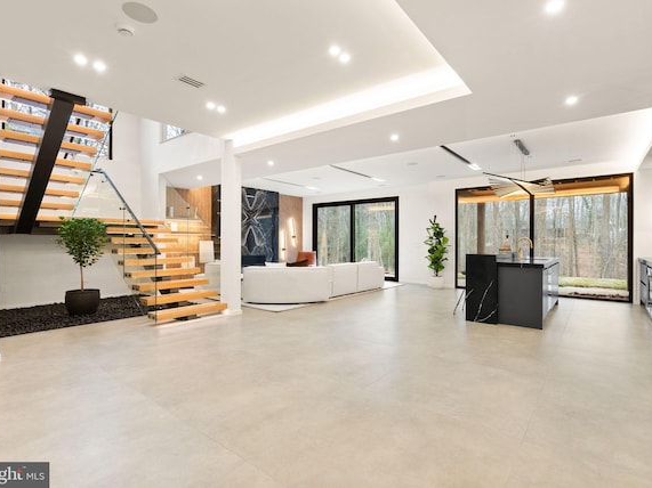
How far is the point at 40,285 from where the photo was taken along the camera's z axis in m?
7.37

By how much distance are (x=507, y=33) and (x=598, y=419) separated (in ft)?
9.40

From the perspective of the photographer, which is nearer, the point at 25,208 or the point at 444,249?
the point at 25,208

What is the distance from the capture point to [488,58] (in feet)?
10.1

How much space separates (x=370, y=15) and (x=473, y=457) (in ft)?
10.4

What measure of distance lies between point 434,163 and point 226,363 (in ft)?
20.4

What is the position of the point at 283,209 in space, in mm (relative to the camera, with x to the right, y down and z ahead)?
(-1452, -1208, 12701)

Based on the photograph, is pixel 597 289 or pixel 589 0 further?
pixel 597 289

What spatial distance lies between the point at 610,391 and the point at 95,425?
392 centimetres

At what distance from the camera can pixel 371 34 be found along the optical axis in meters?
3.15

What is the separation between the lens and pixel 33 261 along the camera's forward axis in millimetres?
7321

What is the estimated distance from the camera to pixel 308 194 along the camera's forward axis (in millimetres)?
12865

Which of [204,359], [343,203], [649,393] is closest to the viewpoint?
[649,393]

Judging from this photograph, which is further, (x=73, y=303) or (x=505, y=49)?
(x=73, y=303)

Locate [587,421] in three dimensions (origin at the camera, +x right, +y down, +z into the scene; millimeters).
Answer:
(1805, 1224, 2467)

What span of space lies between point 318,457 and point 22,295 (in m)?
7.69

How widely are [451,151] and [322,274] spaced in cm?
344

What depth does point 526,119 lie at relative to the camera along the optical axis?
4.39 m

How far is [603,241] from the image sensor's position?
25.8ft

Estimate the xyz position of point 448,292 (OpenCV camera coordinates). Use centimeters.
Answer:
(303, 120, 894)

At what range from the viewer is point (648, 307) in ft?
19.8

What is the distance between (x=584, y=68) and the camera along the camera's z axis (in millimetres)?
3165

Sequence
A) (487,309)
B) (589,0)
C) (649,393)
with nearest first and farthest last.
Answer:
(589,0) < (649,393) < (487,309)
